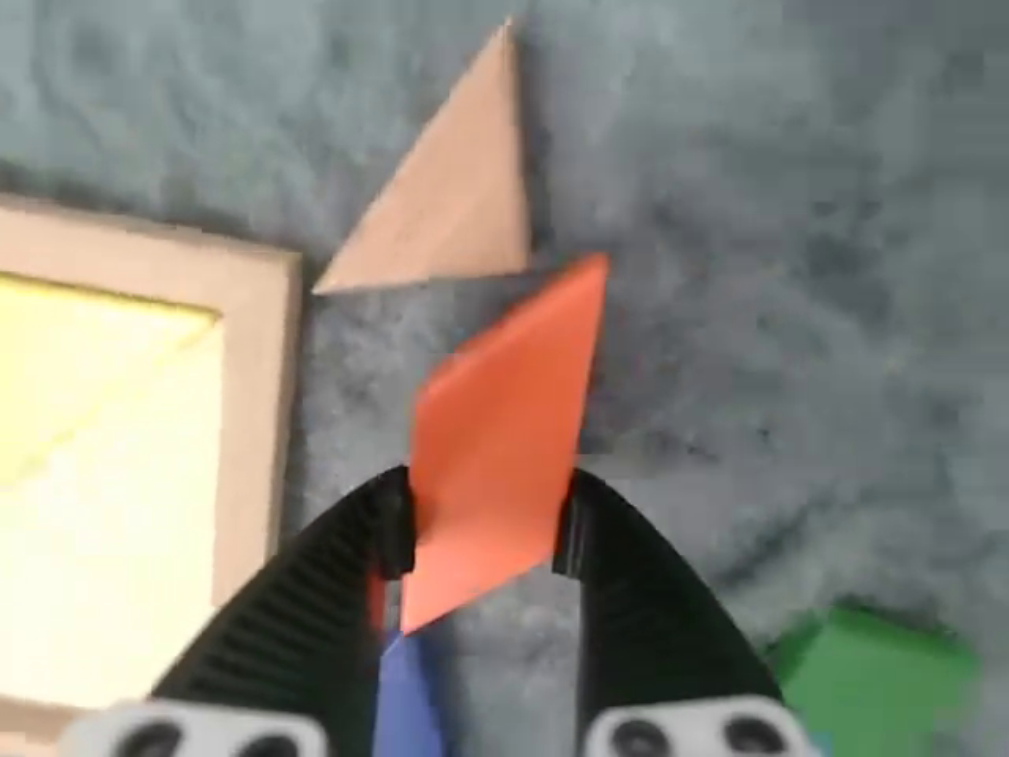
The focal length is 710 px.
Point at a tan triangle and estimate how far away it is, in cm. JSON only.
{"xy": [450, 196], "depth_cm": 10.4}
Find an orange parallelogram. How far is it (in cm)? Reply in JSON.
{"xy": [502, 428], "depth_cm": 10.8}
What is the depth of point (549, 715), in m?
0.15
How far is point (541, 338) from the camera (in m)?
0.10
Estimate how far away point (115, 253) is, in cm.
10.6
